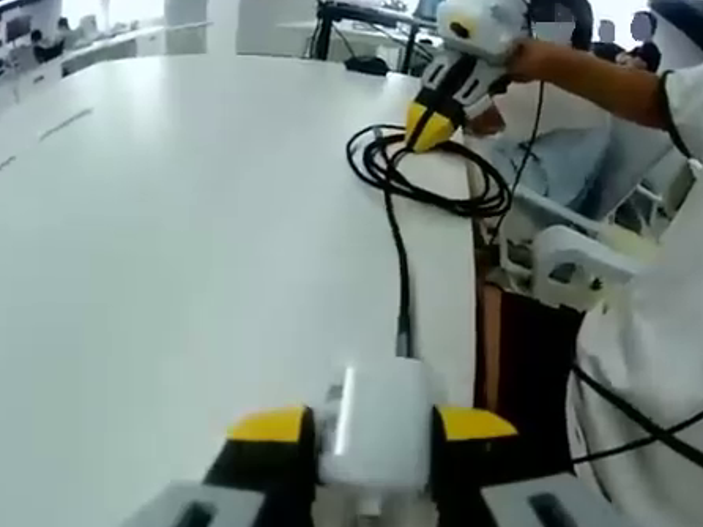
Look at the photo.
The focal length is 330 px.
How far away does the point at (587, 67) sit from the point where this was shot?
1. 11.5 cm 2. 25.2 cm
2
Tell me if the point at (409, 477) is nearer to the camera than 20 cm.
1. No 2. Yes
2
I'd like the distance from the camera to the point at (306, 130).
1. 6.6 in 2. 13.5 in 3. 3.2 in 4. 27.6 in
2
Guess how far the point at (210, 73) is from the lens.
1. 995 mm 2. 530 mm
2
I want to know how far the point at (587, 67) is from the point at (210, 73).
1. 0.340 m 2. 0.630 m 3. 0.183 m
2
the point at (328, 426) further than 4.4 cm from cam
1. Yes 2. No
1
